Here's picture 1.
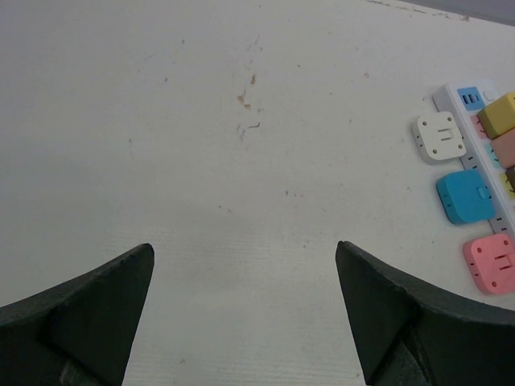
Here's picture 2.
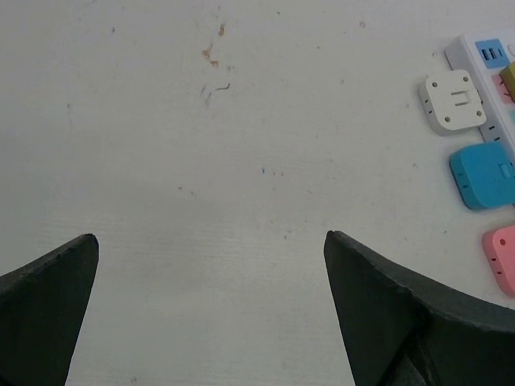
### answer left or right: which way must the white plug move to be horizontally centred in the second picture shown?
Left

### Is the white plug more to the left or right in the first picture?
Right

